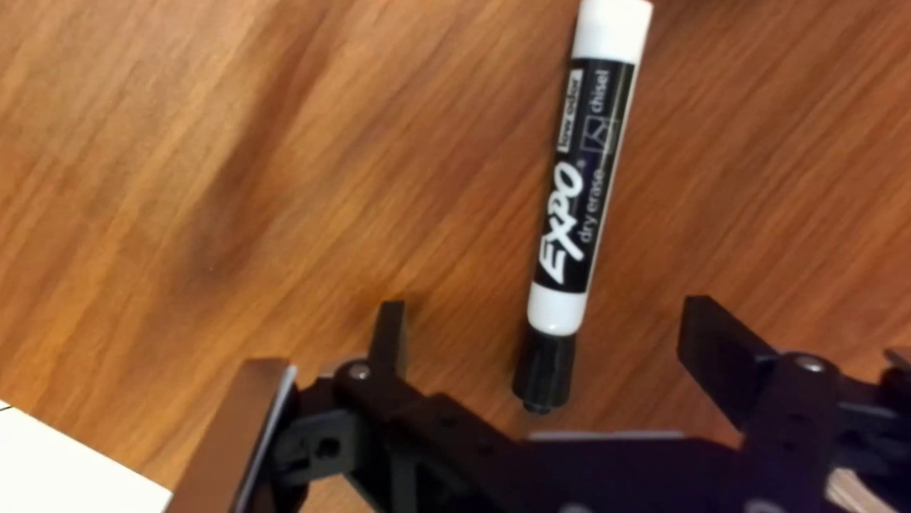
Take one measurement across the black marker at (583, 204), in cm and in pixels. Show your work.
Real size ≈ 1.7 cm
Endpoints: (547, 197), (607, 210)
Apparent size = √((607 - 547)² + (210 - 197)²) = 61 px
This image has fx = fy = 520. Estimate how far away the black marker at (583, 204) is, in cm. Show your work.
Depth = focal length × real size / apparent size = 520 × 1.7 / 61 = 14.5 cm
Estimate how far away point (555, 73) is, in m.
0.144
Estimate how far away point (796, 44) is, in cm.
14.6
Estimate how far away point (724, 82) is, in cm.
14.8
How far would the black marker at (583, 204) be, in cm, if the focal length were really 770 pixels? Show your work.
Depth = focal length × real size / apparent size = 770 × 1.7 / 61 = 21.5 cm
